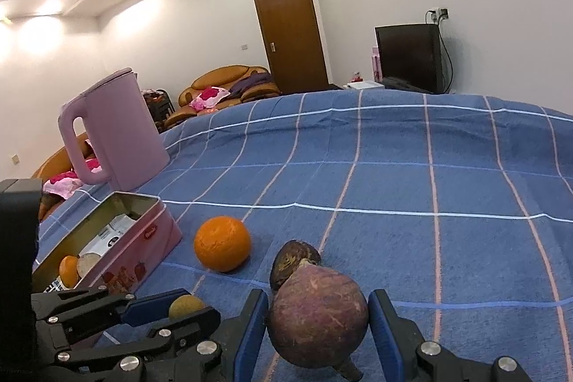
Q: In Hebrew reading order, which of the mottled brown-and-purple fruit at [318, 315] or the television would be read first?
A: the television
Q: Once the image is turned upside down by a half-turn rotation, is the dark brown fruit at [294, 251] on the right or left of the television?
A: right
